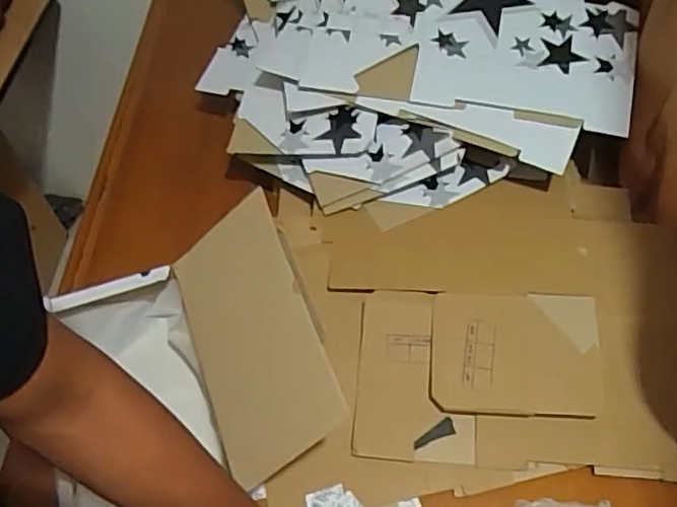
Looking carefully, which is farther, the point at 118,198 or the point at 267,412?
the point at 118,198

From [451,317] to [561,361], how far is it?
132mm

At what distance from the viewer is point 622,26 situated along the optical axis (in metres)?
0.756

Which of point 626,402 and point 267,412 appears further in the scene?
point 626,402

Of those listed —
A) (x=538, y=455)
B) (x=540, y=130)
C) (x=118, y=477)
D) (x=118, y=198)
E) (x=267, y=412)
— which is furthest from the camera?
(x=118, y=198)

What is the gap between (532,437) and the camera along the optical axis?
2.129 feet

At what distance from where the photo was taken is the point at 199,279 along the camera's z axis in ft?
2.234

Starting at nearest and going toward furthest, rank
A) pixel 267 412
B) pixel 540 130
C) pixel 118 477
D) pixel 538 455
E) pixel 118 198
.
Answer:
pixel 118 477 → pixel 267 412 → pixel 538 455 → pixel 540 130 → pixel 118 198

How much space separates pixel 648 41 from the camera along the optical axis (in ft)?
2.414

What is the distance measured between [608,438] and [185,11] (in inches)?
37.99

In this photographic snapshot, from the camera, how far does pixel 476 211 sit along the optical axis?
76.0 centimetres

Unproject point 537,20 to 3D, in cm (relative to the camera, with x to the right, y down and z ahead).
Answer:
(25.7, -30.1, 76.3)

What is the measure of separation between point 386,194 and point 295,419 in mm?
337

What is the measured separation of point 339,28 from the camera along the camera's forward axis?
0.792m

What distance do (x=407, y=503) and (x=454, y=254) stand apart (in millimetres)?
286

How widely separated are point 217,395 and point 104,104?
1.102 m

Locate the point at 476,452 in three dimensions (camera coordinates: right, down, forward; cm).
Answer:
(15.2, 21.9, 65.3)

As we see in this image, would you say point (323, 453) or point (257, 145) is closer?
point (323, 453)

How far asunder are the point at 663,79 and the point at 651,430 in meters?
0.422

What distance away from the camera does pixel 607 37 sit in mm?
749

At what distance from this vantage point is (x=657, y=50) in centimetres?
72.7

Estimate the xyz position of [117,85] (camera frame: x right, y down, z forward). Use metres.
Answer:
(-0.527, -0.401, 1.465)

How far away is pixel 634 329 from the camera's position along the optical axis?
0.670m
